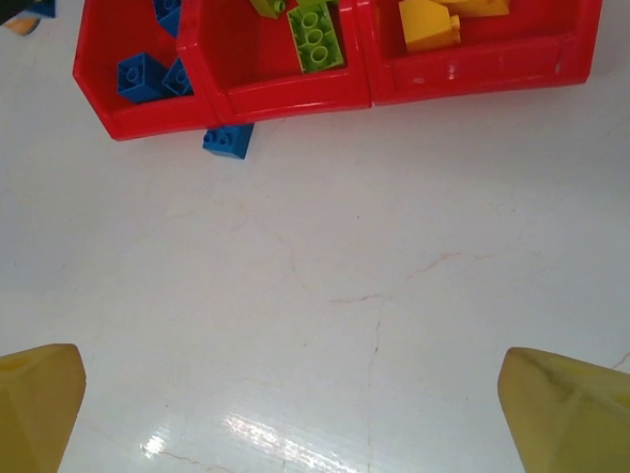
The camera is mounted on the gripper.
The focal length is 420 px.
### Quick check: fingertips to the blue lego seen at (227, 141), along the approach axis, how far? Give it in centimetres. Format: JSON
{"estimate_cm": 25.4}

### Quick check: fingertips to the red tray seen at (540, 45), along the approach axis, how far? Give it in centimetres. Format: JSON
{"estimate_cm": 17.7}

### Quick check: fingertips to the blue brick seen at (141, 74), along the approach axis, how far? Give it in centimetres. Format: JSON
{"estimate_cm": 31.3}

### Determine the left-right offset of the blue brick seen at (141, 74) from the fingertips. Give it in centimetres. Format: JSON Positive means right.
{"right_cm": -13.1}

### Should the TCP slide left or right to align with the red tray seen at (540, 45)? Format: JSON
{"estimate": "right"}

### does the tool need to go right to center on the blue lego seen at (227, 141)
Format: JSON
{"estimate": false}

